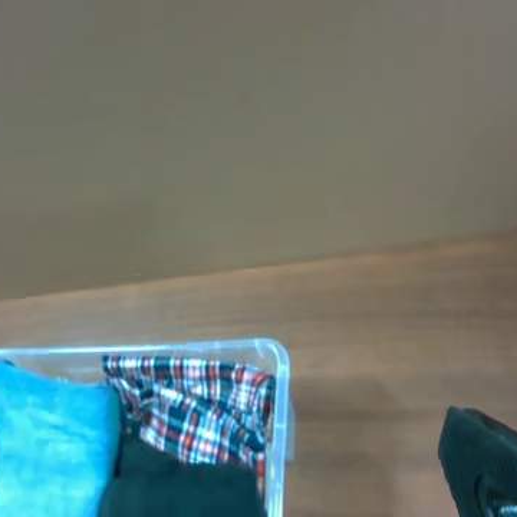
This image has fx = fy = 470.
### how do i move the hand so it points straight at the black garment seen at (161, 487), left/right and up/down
Left: 5.8 centimeters, down: 27.1 centimeters

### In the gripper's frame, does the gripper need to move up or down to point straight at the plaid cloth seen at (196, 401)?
Down

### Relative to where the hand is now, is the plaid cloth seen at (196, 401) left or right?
Left

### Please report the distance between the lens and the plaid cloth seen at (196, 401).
Approx. 46.2 centimeters

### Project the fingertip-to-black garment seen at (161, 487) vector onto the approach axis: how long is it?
Approx. 20.5 centimeters

